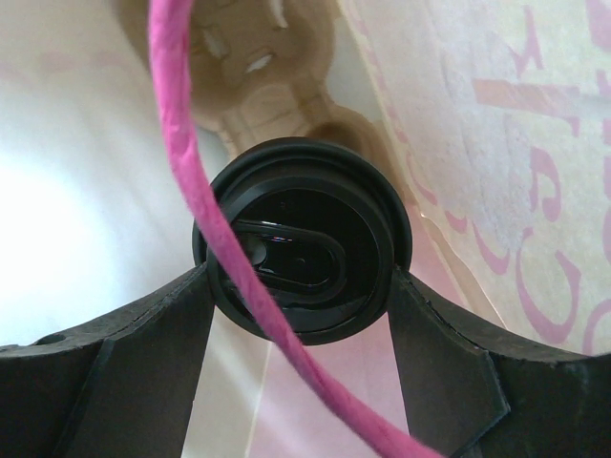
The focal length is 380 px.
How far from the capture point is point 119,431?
0.256 ft

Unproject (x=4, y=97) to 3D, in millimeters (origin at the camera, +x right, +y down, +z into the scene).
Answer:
(-181, -76, 217)

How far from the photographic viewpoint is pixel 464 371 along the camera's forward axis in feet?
0.235

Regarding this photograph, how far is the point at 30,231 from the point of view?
23.4 cm

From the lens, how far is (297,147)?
13.3 centimetres

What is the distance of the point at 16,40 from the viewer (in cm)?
21.5

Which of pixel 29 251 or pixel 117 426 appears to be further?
pixel 29 251

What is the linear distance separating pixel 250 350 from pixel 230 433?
0.077 metres

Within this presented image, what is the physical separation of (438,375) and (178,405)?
0.075 m

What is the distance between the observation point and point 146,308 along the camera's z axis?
0.097 metres

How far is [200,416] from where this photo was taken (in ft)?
0.996

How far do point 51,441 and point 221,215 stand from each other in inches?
3.18

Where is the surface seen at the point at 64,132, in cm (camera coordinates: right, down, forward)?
(-15.5, -5.9, 23.2)

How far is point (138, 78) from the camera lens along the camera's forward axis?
242 mm

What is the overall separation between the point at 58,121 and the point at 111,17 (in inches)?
2.84

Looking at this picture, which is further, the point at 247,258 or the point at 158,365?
the point at 247,258

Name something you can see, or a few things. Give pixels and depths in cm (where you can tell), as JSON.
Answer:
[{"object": "takeout coffee", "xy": [302, 262], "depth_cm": 13.7}, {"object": "blurred pink handle", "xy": [205, 191]}]

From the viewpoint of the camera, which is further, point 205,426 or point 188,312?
point 205,426
